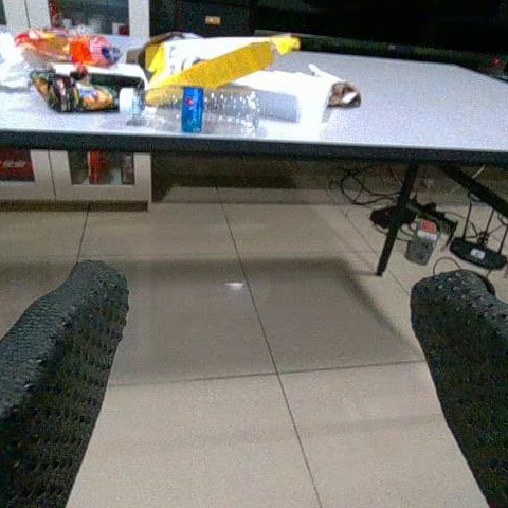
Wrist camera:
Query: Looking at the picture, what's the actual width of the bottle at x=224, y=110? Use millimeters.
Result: 48 mm
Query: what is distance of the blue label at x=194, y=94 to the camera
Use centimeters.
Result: 45.8 cm
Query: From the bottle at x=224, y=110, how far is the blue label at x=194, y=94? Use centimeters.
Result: 4.2 cm
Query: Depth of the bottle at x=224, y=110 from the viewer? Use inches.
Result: 19.1 in
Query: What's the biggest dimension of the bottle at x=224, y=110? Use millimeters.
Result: 156 mm
